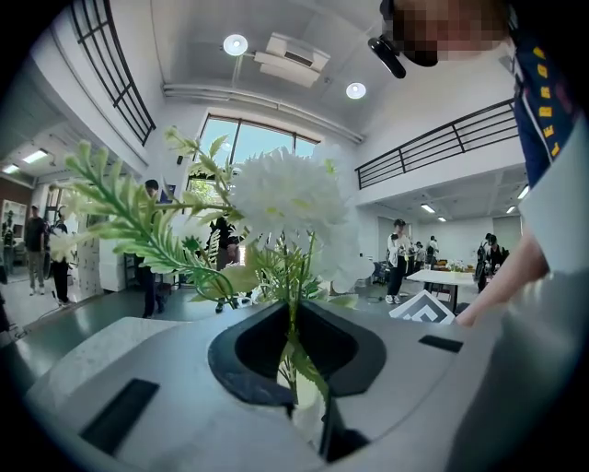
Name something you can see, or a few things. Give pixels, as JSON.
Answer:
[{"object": "flowers", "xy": [284, 199]}]

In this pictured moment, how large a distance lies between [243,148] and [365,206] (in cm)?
419.6

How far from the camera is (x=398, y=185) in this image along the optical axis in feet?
9.830

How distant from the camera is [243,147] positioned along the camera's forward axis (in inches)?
127.61

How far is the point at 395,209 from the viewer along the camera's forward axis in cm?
497.9

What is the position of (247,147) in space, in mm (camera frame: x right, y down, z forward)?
(-1227, -2273, 3284)

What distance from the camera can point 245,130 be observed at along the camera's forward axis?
3275 millimetres

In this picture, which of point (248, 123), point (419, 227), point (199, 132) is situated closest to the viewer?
point (199, 132)

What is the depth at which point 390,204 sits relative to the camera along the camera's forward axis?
14.427ft

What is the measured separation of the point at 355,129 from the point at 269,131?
3.220 metres

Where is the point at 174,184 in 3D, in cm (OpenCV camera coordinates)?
(-248.5, -100.3, 229.9)

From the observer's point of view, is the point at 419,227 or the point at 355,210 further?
the point at 419,227

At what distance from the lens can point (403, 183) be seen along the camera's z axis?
2.878 meters

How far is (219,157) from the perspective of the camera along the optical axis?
9.765ft

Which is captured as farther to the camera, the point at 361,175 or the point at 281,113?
the point at 361,175

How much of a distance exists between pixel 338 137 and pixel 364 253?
13.330 ft

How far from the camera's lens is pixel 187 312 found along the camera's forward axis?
160.6 centimetres

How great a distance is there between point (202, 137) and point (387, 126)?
529.2 cm
